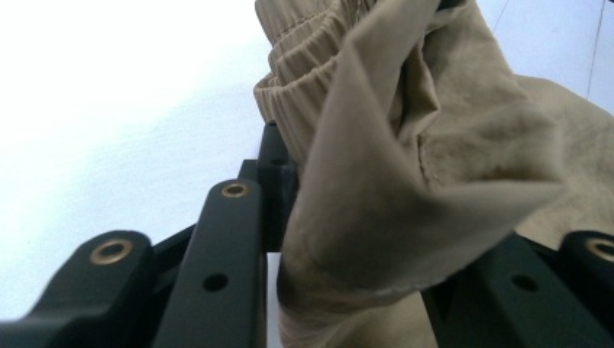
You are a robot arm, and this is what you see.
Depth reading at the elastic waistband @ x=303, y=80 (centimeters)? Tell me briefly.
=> Estimated at 9.6 cm.
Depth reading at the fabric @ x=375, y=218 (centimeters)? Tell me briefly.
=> Estimated at 5.9 cm.
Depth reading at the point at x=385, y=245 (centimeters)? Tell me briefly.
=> Estimated at 6.2 cm.
